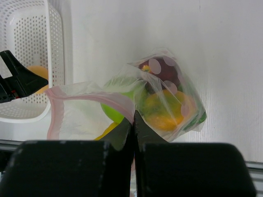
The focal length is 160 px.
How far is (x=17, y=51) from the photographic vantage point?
52.3cm

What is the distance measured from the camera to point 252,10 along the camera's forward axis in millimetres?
376

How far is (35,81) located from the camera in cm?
39.3

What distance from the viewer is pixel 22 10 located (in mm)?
507

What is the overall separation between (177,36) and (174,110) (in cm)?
23.8

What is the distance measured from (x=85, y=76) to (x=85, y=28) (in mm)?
139

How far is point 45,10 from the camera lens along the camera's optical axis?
492 millimetres

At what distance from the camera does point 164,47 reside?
0.422 meters

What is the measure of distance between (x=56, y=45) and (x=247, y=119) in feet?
1.714

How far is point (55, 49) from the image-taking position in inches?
16.95

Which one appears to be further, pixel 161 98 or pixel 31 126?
pixel 31 126

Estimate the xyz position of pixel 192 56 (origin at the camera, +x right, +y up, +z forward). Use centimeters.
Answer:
(15.3, 9.4, 40.7)

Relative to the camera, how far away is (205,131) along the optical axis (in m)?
0.408

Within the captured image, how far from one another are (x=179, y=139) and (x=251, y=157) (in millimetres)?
178

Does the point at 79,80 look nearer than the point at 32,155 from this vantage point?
No

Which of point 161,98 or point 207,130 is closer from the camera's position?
point 161,98

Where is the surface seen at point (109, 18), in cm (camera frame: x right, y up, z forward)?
(-6.2, 21.0, 45.7)
